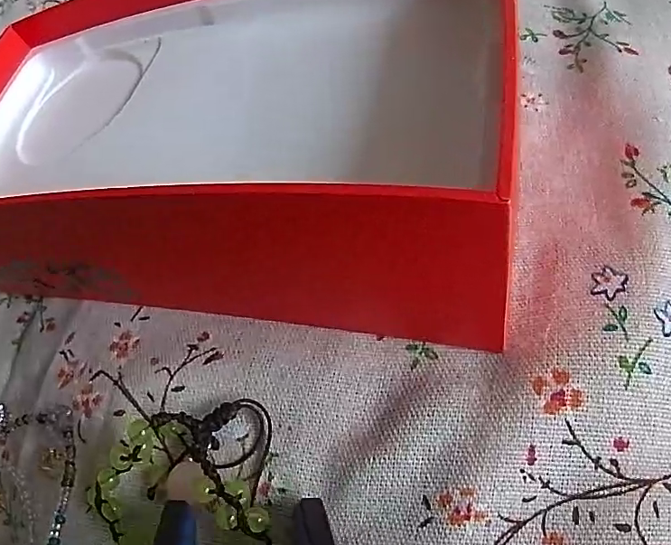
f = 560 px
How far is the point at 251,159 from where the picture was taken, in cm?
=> 12.6 centimetres
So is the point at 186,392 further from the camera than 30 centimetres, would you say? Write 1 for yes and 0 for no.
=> 0
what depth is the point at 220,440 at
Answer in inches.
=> 5.0 inches
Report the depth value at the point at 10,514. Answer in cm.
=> 13.5 centimetres
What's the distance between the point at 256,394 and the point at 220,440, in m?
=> 0.014 metres
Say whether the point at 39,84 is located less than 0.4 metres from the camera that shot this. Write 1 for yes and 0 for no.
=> 1
